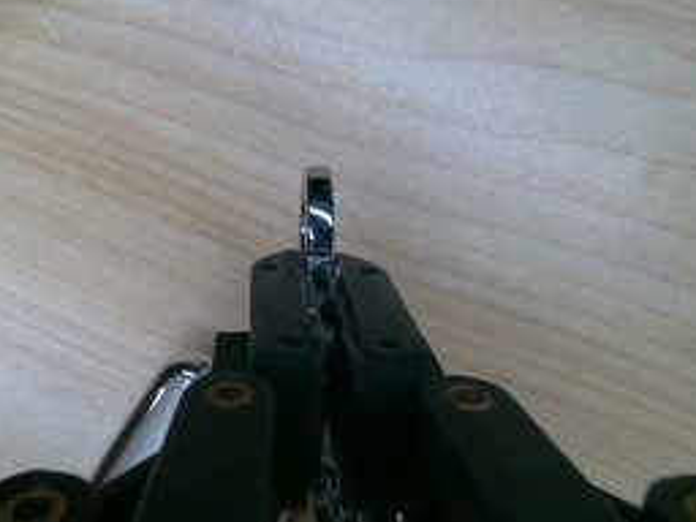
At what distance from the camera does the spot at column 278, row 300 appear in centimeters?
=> The spot at column 278, row 300 sits about 9.0 cm away.
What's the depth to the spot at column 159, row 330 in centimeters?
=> 13.2 cm from the camera.
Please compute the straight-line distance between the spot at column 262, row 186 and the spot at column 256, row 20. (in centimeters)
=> Around 3.9 cm, point to point.
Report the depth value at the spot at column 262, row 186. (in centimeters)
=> Depth: 13.6 cm.
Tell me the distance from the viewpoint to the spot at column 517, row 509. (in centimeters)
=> Approximately 5.7 cm.
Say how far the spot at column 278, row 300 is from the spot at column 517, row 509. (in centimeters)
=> Approximately 4.6 cm.
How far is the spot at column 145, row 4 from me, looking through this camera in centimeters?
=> Approximately 13.4 cm.
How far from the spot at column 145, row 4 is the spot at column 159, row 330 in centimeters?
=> Around 7.6 cm.
